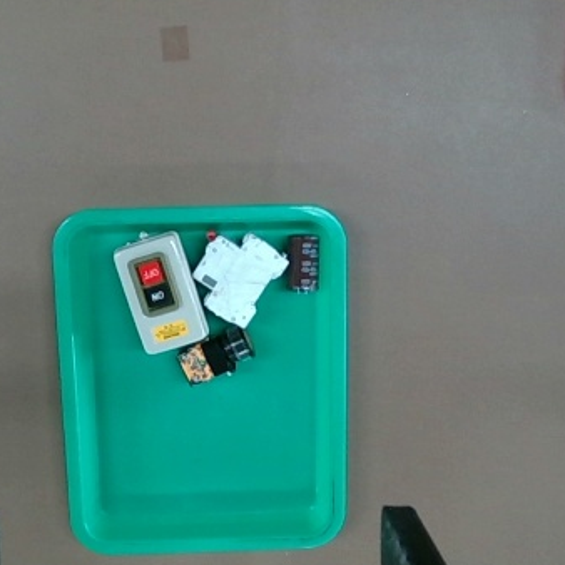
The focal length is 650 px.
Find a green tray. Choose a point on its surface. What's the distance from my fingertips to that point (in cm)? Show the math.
Where the fingertips would meet: at (193, 521), depth ≈ 16.4 cm
Green tray: at (226, 462), depth ≈ 63.9 cm
Forward = object depth − fingertip depth = 63.9 − 16.4 = 47.5 cm
Right of the fingertips ≈ 0.3 cm
Down from the fingertips ≈ 12.1 cm
Distance = √(forward² + right² + down²) = √(47.5² + 0.3² + 12.1²) = 49.0 cm
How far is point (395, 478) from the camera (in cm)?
64.7
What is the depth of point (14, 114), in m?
0.583
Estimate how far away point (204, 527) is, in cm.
63.4
